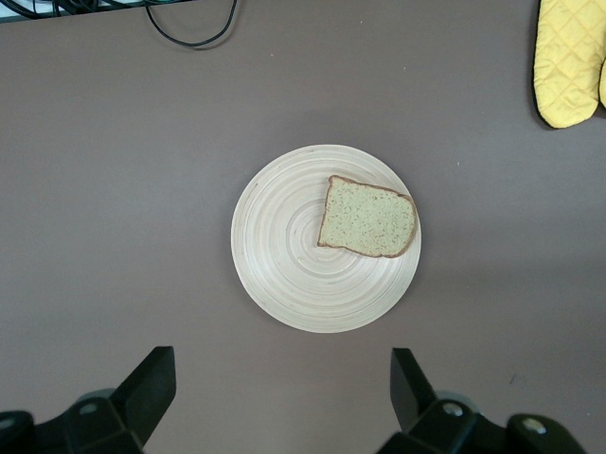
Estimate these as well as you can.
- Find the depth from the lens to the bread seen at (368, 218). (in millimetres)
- 569 millimetres
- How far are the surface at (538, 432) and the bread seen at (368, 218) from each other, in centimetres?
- 48.4 centimetres
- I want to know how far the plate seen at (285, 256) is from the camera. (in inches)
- 24.0 inches
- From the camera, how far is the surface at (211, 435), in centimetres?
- 64.8 centimetres
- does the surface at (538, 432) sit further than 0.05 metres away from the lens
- yes
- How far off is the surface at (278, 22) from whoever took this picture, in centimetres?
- 60.0 centimetres
